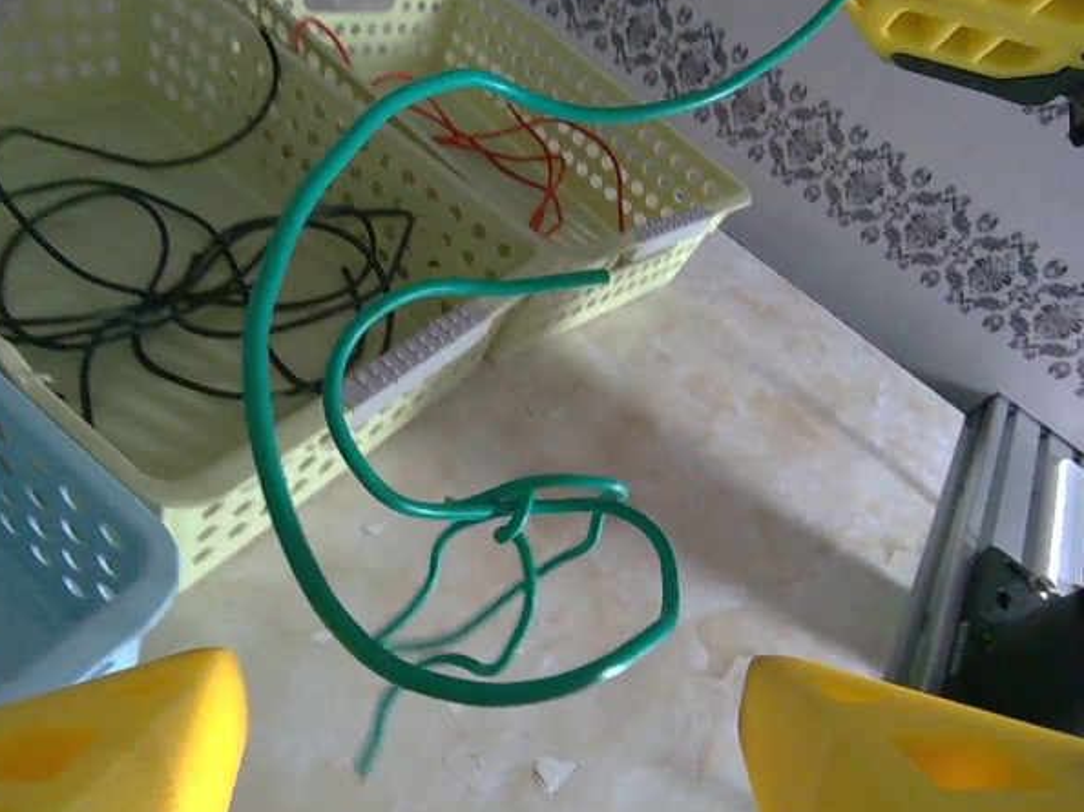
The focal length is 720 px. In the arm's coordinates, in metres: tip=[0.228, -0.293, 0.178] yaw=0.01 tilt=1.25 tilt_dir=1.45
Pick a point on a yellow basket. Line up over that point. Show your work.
Yellow basket: at (148, 70)
Going straight down, the gripper lands: below the picture
Error right in the picture ≈ -0.162 m
Error up in the picture ≈ 0.381 m
Picture right, in the arm's axes = (cos(yaw), sin(yaw)) = (cos(0.01), sin(0.01)) = (1.000, 0.010)
Picture up, in the arm's axes = (-sin(yaw), cos(yaw)) = (-0.010, 1.000)
Move = error right × picture right + error up × picture up = -0.162 × (1.000, 0.010) + 0.381 × (-0.010, 1.000) = (-0.166, 0.379) m
Target = tip + move = (0.228, -0.293) + (-0.166, 0.379) = (0.062, 0.086) m
Distance to move = √((-0.166)² + 0.379²) = 0.414 m
Already lined up (within 0.02 m)? 0.414 ≥ 0.02, so no
